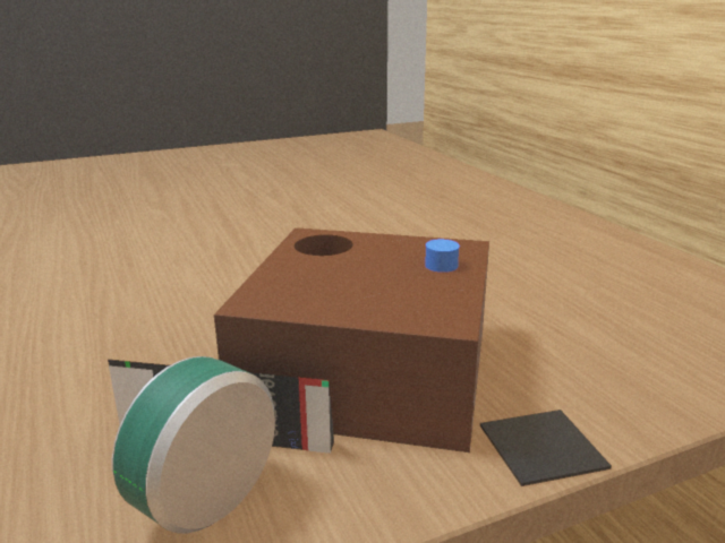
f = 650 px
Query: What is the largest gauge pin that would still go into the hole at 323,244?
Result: 4.6 cm.
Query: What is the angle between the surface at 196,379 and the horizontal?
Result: 3 deg.
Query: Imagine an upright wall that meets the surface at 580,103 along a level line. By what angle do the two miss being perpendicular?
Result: 90 deg.
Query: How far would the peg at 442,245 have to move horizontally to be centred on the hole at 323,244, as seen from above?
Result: 9.6 cm.
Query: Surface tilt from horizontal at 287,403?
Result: 90 deg.
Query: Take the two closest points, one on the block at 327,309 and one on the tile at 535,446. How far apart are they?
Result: 0.4 cm.
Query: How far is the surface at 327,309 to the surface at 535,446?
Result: 15.1 cm.
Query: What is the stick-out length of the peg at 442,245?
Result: 1.6 cm.
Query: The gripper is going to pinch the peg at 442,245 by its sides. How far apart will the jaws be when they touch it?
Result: 2.3 cm.
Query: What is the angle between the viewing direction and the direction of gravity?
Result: 67 deg.
